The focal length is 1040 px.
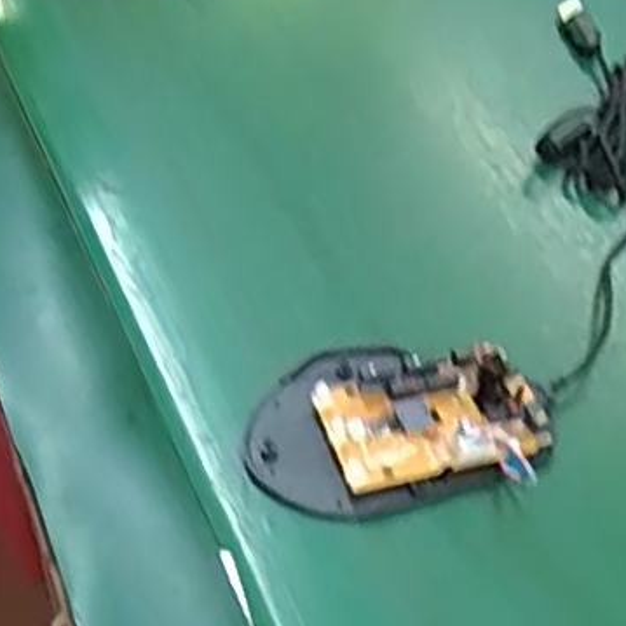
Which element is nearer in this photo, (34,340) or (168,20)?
(34,340)

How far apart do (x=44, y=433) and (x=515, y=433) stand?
168 millimetres

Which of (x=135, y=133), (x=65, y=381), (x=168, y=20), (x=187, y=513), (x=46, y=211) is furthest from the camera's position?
(x=135, y=133)

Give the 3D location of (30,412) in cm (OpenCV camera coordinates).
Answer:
(-10.4, 3.7, 37.9)

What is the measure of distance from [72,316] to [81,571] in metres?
0.119

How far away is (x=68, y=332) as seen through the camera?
408mm

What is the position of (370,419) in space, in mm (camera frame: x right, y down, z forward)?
(21, 38, 376)

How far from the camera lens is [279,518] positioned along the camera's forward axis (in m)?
0.353

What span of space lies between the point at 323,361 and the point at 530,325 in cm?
9.4

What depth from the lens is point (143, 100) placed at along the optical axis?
711 millimetres

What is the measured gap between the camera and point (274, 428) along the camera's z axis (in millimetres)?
376

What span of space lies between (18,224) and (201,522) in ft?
0.572

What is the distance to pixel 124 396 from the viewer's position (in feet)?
1.272

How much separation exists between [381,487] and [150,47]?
1.337 feet

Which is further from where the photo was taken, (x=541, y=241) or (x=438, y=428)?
(x=541, y=241)

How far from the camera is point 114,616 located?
0.322 metres

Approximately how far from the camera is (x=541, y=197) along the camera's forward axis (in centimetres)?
49.8

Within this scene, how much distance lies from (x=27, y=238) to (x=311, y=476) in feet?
0.562

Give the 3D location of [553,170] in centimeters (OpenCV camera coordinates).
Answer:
(11.2, -6.7, 50.0)

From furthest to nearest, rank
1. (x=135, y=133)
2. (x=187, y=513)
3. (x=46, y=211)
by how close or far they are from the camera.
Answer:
(x=135, y=133) > (x=46, y=211) > (x=187, y=513)

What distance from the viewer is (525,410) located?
0.376 meters

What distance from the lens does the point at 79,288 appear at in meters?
0.422

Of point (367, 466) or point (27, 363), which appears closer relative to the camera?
point (367, 466)
